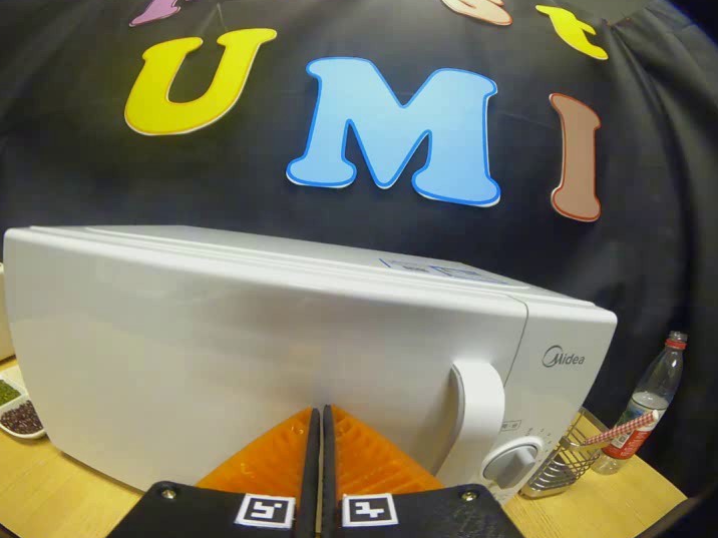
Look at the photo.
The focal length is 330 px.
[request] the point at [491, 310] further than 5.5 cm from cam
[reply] Yes.
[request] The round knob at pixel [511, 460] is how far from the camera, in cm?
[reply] Depth: 14.7 cm.
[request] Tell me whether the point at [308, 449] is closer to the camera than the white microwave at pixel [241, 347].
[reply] Yes.
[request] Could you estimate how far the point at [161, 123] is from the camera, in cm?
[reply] 46.9 cm, roughly.
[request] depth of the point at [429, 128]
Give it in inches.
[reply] Somewhere near 19.0 in.
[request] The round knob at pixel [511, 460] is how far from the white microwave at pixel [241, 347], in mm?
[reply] About 171 mm.
